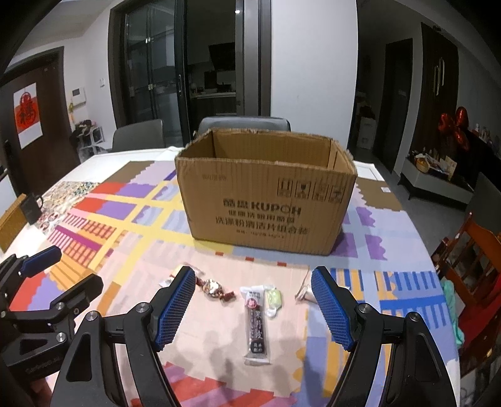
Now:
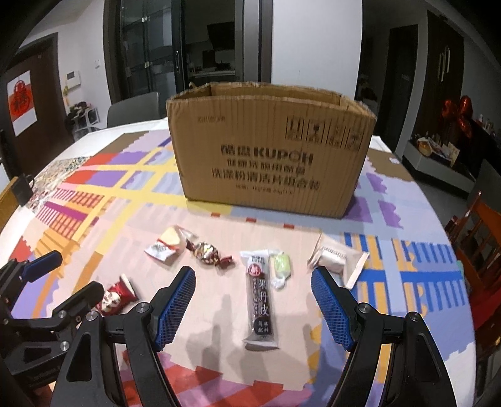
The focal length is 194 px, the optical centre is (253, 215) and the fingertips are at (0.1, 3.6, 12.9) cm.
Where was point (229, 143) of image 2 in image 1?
[229, 198]
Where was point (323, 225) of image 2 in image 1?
[311, 262]
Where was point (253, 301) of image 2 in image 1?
[250, 328]
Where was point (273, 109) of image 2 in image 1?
[267, 172]
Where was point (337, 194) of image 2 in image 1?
[323, 237]
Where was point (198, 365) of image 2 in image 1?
[207, 376]
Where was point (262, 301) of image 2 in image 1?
[257, 327]
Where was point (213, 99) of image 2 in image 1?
[216, 160]
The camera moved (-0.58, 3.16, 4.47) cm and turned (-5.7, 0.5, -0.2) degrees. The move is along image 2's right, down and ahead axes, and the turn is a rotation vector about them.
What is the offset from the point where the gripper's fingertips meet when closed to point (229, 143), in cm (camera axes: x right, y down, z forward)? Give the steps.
Match in image 1: (229, 198)
Lens distortion: too large to triangulate
Depth ≈ 20.2 cm
Right of the camera ≈ -2.7 cm
Down from the camera ≈ -7.9 cm
From the fingertips = (right, down, depth) - fingertips = (-2.7, -7.9, 20.2) - (0.1, 3.6, 12.9) = (-2.8, -11.5, 7.3) cm
If I closed now, would that point be between the fingertips? no
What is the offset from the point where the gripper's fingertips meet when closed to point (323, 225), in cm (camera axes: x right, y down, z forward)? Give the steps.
Match in image 1: (311, 262)
Lens distortion: too large to triangulate
Depth ≈ 24.9 cm
Right of the camera ≈ 9.5 cm
Down from the camera ≈ 1.3 cm
From the fingertips = (right, down, depth) - fingertips = (9.5, 1.3, 24.9) - (0.1, 3.6, 12.9) = (9.4, -2.3, 12.0) cm
If I closed now, would that point be between the fingertips? no
